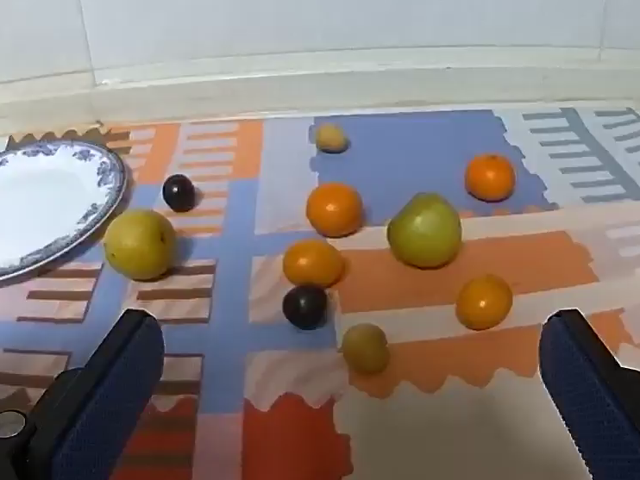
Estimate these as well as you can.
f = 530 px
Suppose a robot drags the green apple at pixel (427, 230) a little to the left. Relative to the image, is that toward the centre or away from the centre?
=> toward the centre
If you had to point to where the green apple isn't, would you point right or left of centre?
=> left
